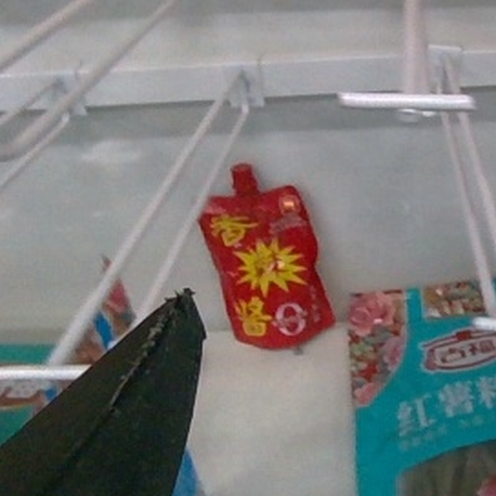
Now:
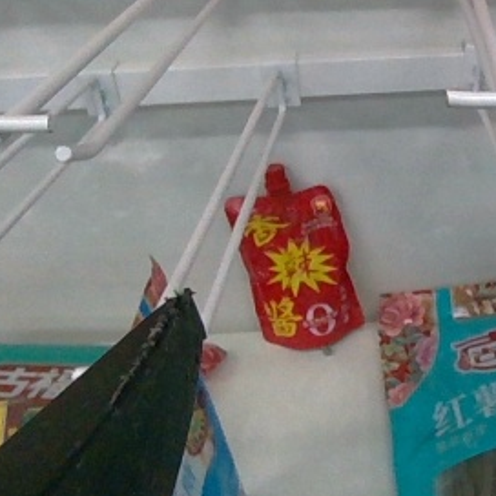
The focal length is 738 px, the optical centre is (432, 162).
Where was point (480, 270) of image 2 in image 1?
[450, 270]
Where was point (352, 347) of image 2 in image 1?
[322, 346]
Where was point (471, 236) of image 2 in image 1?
[441, 236]
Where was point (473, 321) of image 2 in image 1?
[442, 321]
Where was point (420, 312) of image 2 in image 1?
[390, 312]
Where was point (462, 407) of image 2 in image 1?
[425, 407]
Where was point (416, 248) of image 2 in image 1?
[386, 248]
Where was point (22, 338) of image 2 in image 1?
out of view
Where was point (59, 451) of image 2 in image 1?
on the gripper
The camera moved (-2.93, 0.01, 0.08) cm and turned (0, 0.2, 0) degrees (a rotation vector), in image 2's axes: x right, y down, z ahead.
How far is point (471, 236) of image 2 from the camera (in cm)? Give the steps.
Match in image 1: (441, 236)
Lens distortion: small
With the camera's turn undone = (441, 236) rotated by (0, -0.2, 0) degrees = (438, 236)
Parallax in x = 438 - 471 = -33 px
Pixels from centre = 438 - 432 = 6 px
Depth = (focal length * move right - pixels from centre * move ahead) / parallax = (738 * (-2.93) - 6 * 0.08) / (-33) = (-2162.34 - 0.48) / (-33) = -2162.82 / (-33) = 65.5 cm
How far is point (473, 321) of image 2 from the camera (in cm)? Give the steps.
Match in image 1: (442, 321)
Lens distortion: small
With the camera's turn undone = (442, 321) rotated by (0, -0.2, 0) degrees = (439, 321)
Parallax in x = 439 - 473 = -34 px
Pixels from centre = 439 - 432 = 7 px
Depth = (focal length * move right - pixels from centre * move ahead) / parallax = (738 * (-2.93) - 7 * 0.08) / (-34) = (-2162.34 - 0.56) / (-34) = -2162.9 / (-34) = 63.6 cm
